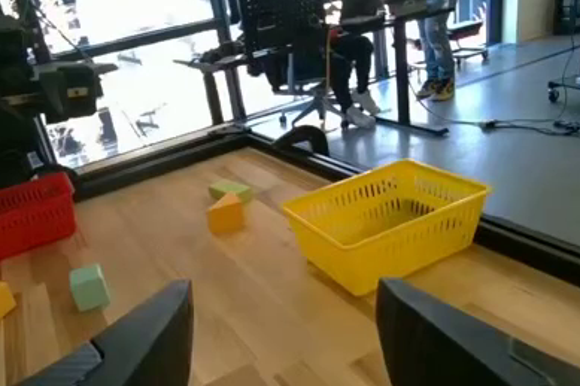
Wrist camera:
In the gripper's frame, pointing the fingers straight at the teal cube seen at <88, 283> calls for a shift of 16 cm to the left and 16 cm down.
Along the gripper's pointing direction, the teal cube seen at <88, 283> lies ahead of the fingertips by 31 cm.
